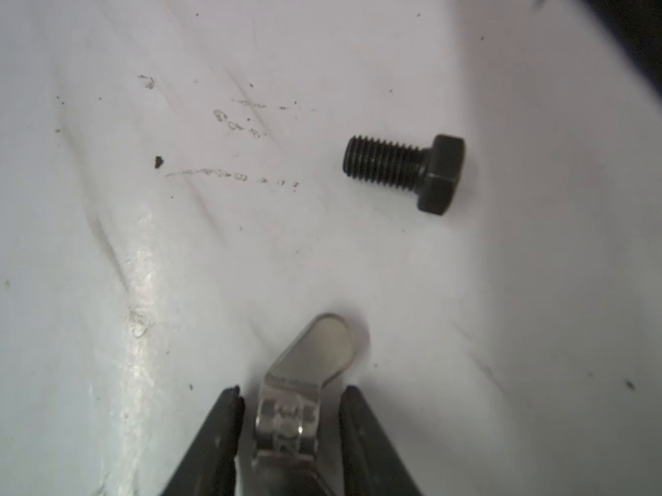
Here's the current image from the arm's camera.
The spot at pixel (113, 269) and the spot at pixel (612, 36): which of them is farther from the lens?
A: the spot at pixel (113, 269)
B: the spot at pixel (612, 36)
B
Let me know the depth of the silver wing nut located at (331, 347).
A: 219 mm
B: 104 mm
B
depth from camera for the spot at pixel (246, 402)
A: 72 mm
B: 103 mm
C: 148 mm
B
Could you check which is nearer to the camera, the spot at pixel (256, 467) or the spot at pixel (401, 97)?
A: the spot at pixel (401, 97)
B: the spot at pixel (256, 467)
B
